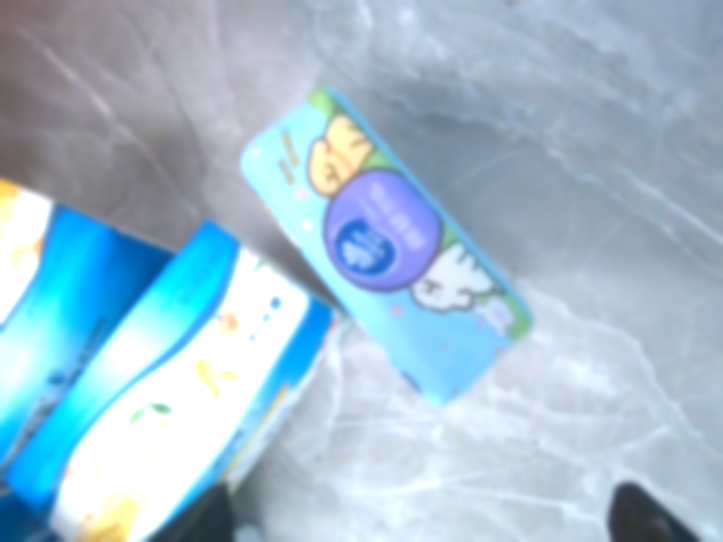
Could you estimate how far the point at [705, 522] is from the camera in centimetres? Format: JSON {"result_cm": 20.5}
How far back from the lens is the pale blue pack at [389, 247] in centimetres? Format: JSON {"result_cm": 16.7}
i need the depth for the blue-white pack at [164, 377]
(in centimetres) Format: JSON {"result_cm": 18.4}
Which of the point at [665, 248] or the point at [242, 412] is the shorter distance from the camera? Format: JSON {"result": "point at [242, 412]"}
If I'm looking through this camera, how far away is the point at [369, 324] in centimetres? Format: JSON {"result_cm": 16.5}
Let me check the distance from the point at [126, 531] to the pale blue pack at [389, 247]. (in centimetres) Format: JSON {"result_cm": 15.0}
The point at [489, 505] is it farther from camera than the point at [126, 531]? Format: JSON {"result": true}
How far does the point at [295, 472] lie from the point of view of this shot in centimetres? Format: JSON {"result_cm": 25.3}
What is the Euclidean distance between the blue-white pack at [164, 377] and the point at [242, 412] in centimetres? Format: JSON {"result_cm": 3.6}
